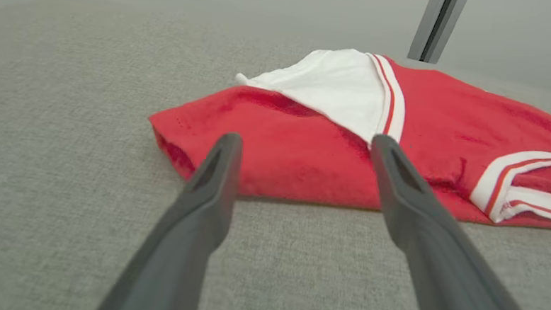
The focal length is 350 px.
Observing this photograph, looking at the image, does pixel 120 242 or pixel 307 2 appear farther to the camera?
pixel 307 2

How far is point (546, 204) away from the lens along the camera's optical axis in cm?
20.4

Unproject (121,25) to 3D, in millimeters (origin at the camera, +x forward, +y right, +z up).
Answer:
(354, -154, 131)

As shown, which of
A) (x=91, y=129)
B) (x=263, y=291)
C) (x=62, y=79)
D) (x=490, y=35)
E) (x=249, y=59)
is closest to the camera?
(x=263, y=291)

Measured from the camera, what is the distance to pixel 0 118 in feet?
0.76

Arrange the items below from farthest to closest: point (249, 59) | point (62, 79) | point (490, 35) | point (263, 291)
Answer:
point (490, 35), point (249, 59), point (62, 79), point (263, 291)

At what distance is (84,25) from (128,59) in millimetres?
93

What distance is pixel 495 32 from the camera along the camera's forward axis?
629 mm

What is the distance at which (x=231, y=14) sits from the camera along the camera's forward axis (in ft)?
2.24

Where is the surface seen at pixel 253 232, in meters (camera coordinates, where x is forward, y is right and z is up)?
(0.186, -0.011, -0.040)

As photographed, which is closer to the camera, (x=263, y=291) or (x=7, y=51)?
(x=263, y=291)

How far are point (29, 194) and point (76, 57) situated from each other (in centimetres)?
14.8

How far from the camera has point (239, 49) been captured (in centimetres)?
34.1

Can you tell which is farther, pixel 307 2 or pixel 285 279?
pixel 307 2

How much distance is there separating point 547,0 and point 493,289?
76.8 centimetres

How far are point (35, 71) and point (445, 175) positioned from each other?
303mm

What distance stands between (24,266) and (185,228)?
5.24 inches

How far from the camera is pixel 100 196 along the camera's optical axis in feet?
0.64

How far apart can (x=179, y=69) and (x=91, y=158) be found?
4.48 inches

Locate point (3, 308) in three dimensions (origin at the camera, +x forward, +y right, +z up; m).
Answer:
(0.155, -0.110, -0.062)

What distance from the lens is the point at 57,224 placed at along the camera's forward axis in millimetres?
182

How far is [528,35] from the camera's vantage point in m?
0.62

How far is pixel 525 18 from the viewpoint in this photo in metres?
0.60
